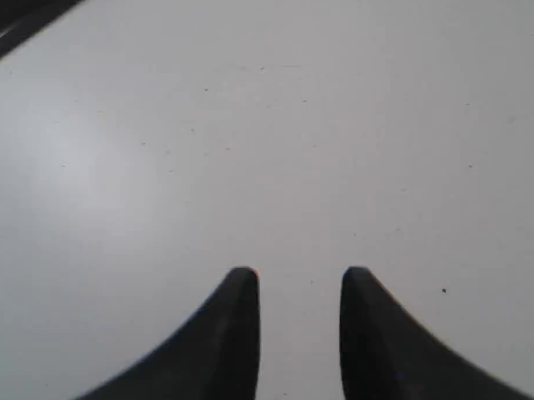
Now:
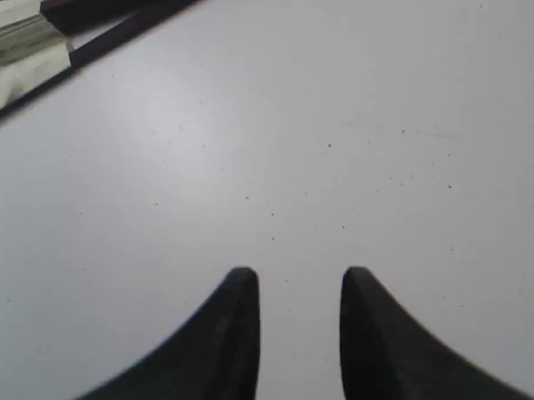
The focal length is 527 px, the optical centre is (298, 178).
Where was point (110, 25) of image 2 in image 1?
[3, 32]
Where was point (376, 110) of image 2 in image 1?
[238, 60]
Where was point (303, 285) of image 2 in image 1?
[198, 206]
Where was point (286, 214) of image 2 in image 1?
[176, 154]
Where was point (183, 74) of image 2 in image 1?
[73, 59]
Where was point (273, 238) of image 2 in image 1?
[168, 175]
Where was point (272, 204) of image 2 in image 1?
[163, 148]
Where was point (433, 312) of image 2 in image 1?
[304, 202]
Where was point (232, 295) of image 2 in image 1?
on the gripper
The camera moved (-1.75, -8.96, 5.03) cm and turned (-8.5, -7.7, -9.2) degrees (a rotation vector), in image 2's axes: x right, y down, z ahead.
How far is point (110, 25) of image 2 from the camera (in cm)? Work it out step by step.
Same point in image 1: (3, 32)
Lens distortion: small
Corrected for the turn = (3, 32) rotated by (8.5, 7.7, 9.2) degrees = (108, -85)
Shift in y = -85 - 25 = -110 px
Pixels from centre = -85 - 178 = -263 px
Depth = (focal length * move down - pixels from centre * move ahead) / shift = (527 * (-8.96) - (-263) * 5.03) / (-110) = (-4721.92 - (-1322.89)) / (-110) = -3399.03 / (-110) = 30.9 cm
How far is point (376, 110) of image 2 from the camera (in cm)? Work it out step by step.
Same point in image 1: (238, 60)
Lens distortion: small
Corrected for the turn = (238, 60) rotated by (8.5, 7.7, 9.2) degrees = (335, -27)
Shift in y = -27 - 110 = -137 px
Pixels from centre = -27 - 178 = -205 px
Depth = (focal length * move down - pixels from centre * move ahead) / shift = (527 * (-8.96) - (-205) * 5.03) / (-137) = (-4721.92 - (-1031.15)) / (-137) = -3690.77 / (-137) = 26.9 cm
